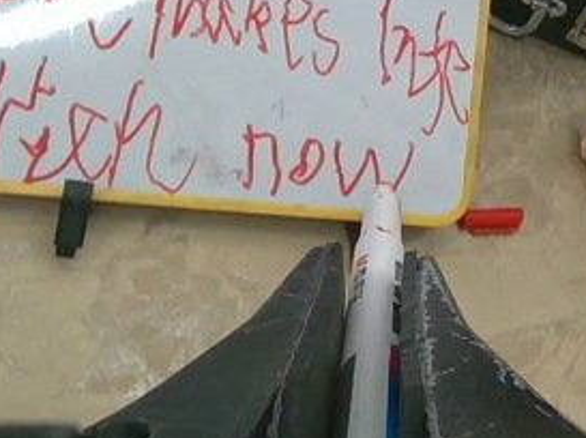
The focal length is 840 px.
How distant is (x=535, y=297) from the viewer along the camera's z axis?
0.483m

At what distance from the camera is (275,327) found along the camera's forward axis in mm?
105

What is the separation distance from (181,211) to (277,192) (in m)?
0.054

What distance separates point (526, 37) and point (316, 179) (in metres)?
0.264

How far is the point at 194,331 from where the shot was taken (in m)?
0.421

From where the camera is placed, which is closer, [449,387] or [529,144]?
[449,387]

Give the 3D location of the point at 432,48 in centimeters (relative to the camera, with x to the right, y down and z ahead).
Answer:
(7.7, -9.4, 45.1)

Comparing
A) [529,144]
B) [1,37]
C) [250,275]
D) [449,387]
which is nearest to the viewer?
[449,387]

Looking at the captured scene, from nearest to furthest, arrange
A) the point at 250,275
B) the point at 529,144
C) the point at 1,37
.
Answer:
the point at 1,37 < the point at 250,275 < the point at 529,144

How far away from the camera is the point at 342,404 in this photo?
0.114 metres

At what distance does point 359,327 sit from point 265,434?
0.054 metres

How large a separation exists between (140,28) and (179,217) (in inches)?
3.93

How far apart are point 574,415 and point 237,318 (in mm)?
188

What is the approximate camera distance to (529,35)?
0.615m

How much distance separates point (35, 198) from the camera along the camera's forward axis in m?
0.439

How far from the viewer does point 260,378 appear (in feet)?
0.295

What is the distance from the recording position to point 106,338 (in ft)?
1.343

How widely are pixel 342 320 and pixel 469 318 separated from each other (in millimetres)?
346

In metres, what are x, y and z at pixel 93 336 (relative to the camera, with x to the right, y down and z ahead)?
(-0.090, 0.053, 0.409)

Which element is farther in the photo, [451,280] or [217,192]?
[451,280]

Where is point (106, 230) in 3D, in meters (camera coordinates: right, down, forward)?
(-0.092, 0.005, 0.439)

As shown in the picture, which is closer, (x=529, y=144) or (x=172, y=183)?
(x=172, y=183)

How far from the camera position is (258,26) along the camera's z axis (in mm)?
431
